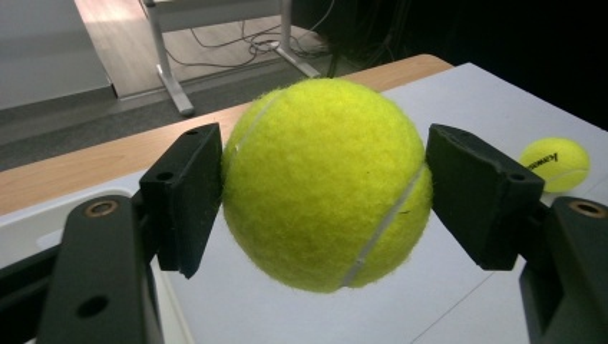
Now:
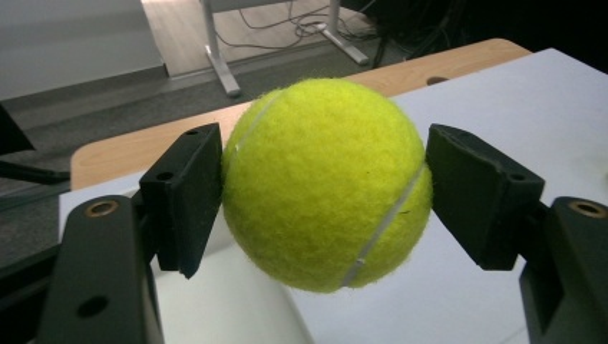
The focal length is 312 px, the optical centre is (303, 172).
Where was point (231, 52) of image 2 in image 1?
[184, 71]
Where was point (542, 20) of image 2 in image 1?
[471, 37]
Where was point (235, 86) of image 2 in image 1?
[189, 105]
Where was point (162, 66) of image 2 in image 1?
[110, 87]
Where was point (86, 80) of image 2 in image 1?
[23, 103]
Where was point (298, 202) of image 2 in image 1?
moved
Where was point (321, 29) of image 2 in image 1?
[275, 47]
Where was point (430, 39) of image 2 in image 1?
[377, 55]
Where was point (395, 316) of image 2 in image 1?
[315, 323]
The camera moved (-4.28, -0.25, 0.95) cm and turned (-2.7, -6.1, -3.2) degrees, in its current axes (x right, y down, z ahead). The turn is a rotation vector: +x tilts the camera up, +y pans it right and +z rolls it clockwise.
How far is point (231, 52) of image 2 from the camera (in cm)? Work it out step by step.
Match in image 1: (184, 71)
Lens distortion: small
With the camera's turn undone = (184, 71) rotated by (2.7, 6.1, 3.2) degrees = (225, 53)
Disparity in x = 225 − 231 = -6 px, too small to triangulate
Depth ≈ 190.4 cm
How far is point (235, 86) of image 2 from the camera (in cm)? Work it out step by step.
Match in image 1: (189, 105)
Lens distortion: small
With the camera's turn undone = (189, 105) rotated by (2.7, 6.1, 3.2) degrees = (228, 87)
Disparity in x = 228 − 235 = -7 px, too small to triangulate
Depth ≈ 158.2 cm
